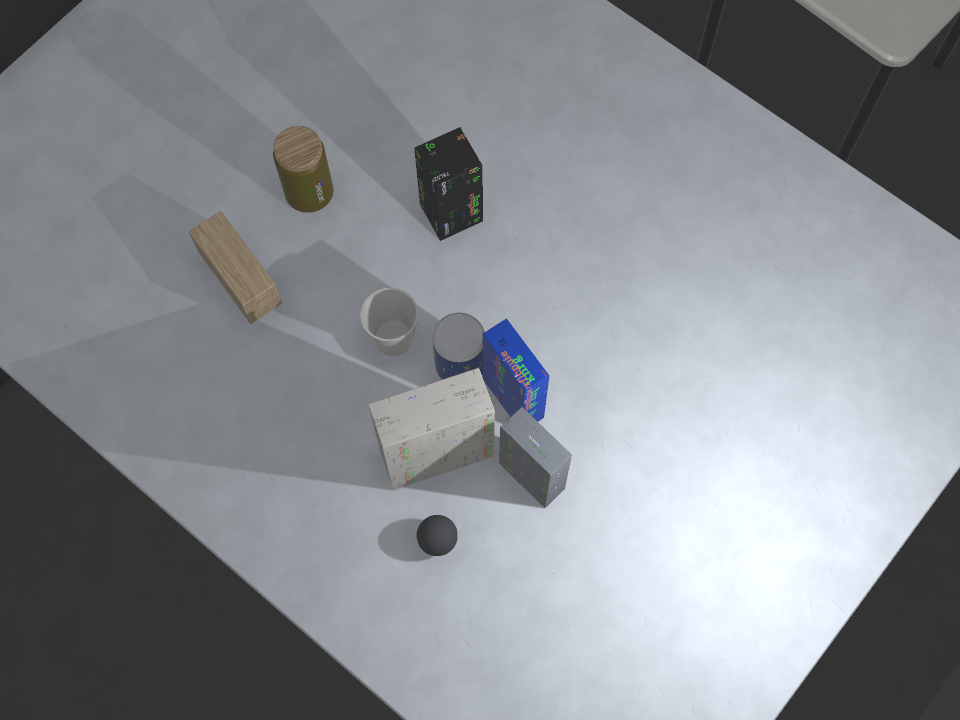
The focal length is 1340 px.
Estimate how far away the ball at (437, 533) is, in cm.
180.9
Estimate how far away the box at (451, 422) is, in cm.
170.8
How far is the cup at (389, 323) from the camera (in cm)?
192.0
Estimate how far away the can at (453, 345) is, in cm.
189.8
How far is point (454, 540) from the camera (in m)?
1.822
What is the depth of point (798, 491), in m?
1.885
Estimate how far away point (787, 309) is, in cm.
198.3
